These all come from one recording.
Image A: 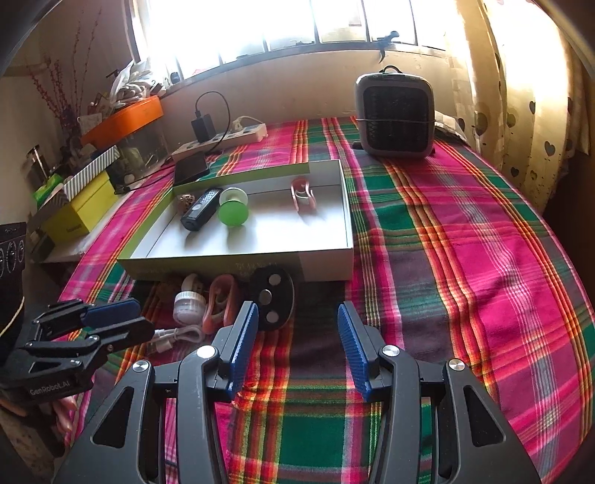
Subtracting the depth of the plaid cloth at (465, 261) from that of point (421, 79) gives 5.2 cm.
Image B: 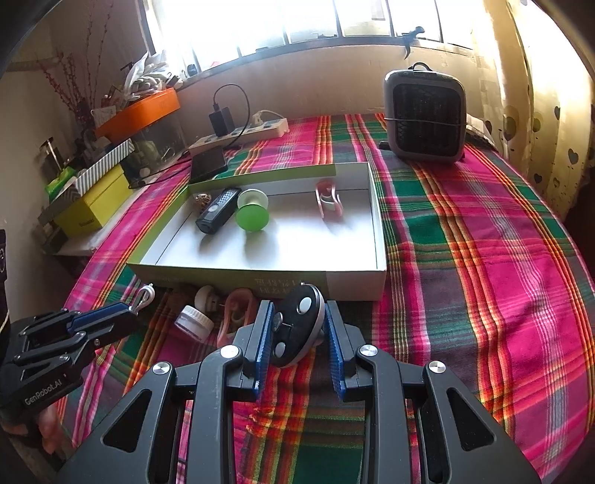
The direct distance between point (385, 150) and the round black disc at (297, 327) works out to 32.7 cm.
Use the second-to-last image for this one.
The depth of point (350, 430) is 10.0 cm.
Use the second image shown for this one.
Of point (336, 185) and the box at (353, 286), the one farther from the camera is point (336, 185).
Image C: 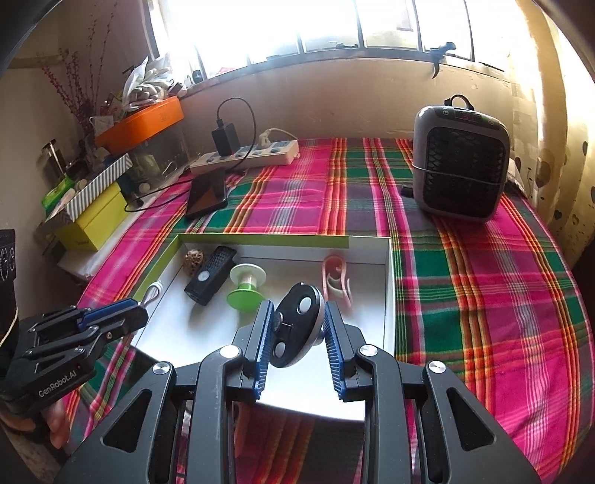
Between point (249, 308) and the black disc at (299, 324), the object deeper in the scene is point (249, 308).
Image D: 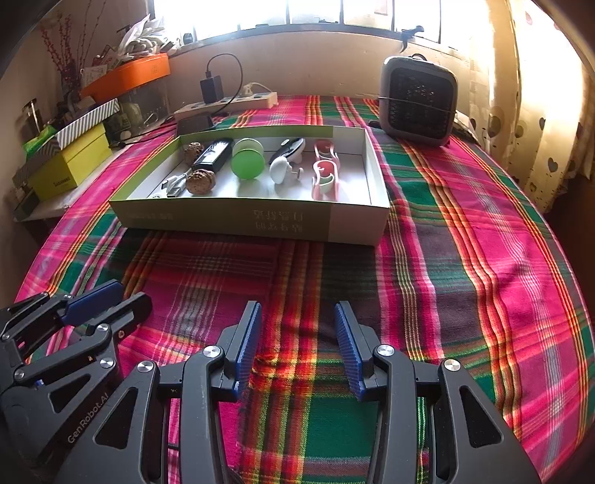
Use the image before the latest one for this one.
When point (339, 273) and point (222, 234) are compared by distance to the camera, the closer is point (339, 273).
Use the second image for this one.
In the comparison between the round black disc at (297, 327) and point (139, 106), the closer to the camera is the round black disc at (297, 327).
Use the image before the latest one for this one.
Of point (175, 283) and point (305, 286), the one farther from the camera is point (175, 283).
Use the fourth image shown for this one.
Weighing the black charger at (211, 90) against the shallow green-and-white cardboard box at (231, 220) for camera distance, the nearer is the shallow green-and-white cardboard box.
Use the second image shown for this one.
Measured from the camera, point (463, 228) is 17.9 cm away.
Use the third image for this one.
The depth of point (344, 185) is 32.5 cm.
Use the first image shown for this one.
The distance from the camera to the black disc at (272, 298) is 15.3 cm.
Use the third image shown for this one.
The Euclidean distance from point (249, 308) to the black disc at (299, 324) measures 10.4 cm.
